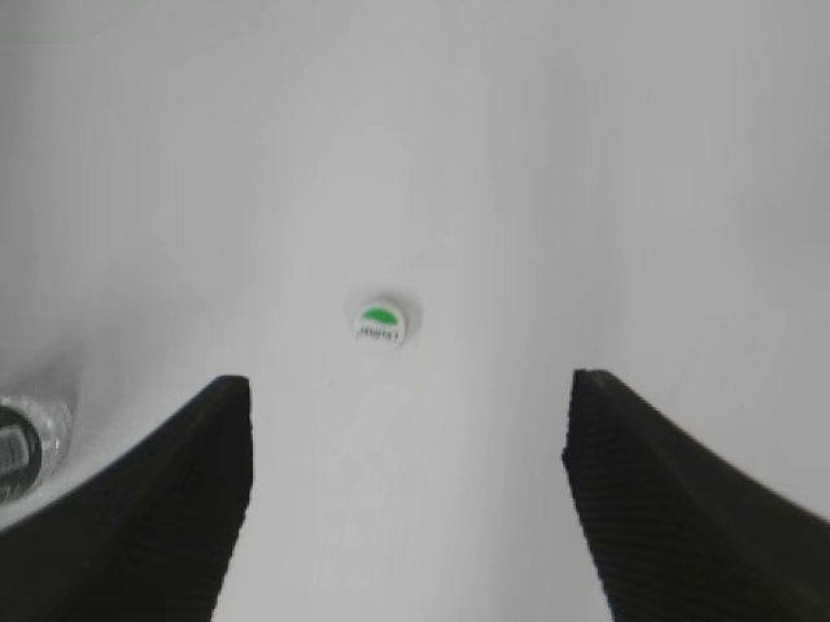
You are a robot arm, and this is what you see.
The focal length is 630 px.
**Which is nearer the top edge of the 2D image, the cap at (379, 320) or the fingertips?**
The cap at (379, 320)

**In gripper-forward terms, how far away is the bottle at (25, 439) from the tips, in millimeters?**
186 mm

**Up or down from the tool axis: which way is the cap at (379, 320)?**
Down

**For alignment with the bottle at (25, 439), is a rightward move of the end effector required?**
No

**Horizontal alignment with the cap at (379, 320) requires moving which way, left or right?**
Left

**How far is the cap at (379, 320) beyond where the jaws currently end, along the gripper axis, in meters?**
0.219 m

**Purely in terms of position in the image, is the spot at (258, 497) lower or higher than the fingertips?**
Lower

